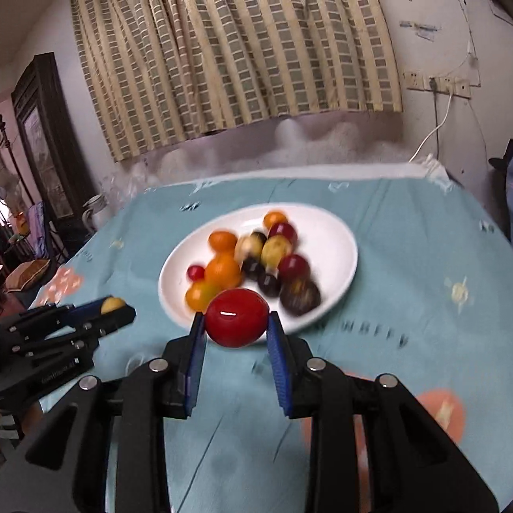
Q: the red fruit at (235, 322), width
Round it.
A: Looks like 3 centimetres.
Q: Which one is farther, camera-wise: the red fruit at (235, 322) or the striped curtain at (233, 59)?
A: The striped curtain is deeper.
